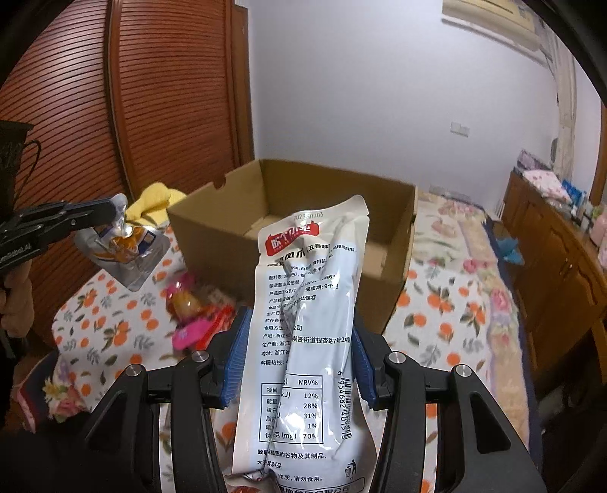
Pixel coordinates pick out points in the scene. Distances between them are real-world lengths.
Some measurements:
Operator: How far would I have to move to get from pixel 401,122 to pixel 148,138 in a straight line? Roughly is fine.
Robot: 1818 millimeters
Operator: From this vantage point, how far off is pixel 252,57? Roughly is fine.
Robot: 1666 millimeters
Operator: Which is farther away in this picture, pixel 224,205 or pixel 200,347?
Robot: pixel 224,205
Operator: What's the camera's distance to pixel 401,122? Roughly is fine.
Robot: 1596 millimeters
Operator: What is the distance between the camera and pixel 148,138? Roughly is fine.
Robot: 731 millimeters
